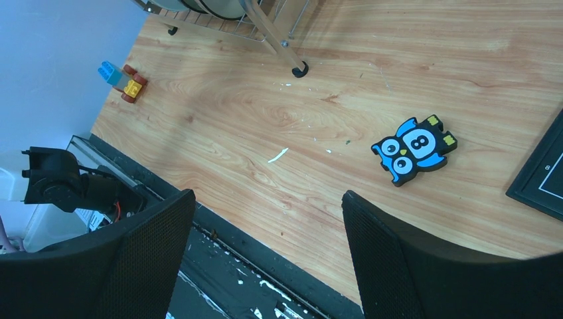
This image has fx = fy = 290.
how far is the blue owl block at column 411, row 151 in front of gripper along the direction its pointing approximately 10.5 cm
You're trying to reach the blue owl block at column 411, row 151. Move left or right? right
